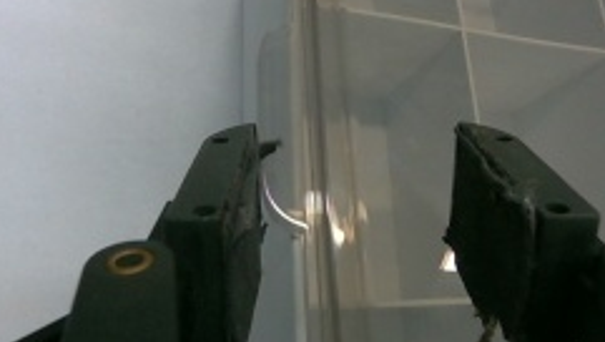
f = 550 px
The straight-line distance between the surface at [58, 109] and the surface at [21, 217] is 36 millimeters.
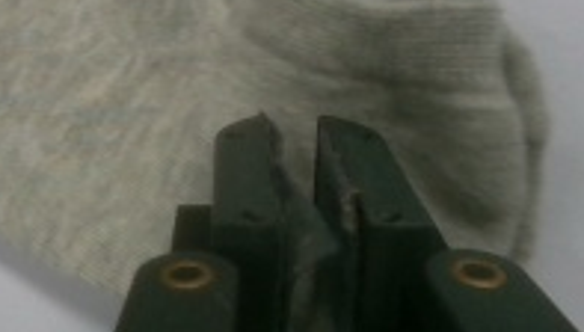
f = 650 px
The straight-line distance between the surface at [289, 131] and the surface at [561, 197] is 54 millimeters.
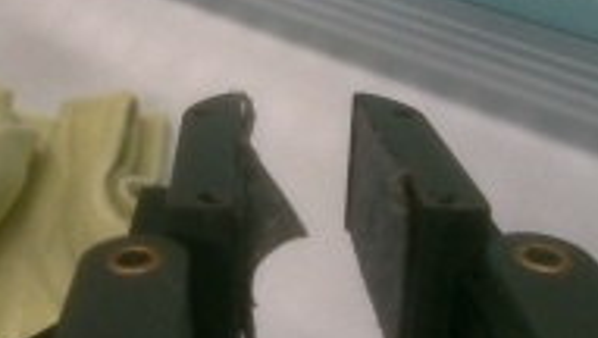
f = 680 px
The straight-line distance between the surface at [524, 26] and the surface at [192, 61] is 96 millimeters.
